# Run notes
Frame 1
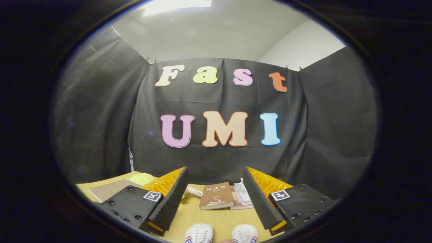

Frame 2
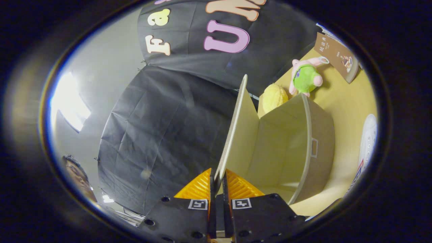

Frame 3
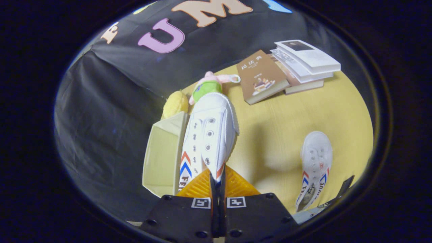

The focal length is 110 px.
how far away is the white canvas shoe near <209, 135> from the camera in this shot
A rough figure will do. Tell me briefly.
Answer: Looks like 13 centimeters.
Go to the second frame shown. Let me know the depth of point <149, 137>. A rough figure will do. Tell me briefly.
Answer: Around 77 centimeters.
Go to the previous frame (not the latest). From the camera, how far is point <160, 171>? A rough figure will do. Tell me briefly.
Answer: About 70 centimeters.
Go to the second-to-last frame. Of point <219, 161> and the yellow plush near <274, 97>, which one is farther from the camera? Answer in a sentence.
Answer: The farther one is point <219, 161>.
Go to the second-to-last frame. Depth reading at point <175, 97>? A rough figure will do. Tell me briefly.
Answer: Approximately 90 centimeters.
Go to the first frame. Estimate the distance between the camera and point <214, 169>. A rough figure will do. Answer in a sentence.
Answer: Its depth is about 85 centimeters.
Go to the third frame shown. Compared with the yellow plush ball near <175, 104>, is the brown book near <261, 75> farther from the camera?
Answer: no
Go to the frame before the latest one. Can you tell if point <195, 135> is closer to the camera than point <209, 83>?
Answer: yes
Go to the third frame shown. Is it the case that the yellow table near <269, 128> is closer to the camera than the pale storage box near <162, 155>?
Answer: yes
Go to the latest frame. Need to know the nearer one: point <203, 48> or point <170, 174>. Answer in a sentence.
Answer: Point <170, 174> is nearer the lens.
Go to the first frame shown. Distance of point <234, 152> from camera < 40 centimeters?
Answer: no
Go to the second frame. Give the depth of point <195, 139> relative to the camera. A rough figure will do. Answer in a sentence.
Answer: The camera is 81 centimeters from point <195, 139>.
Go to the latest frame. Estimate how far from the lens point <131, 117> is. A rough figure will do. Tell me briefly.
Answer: Somewhere near 68 centimeters.
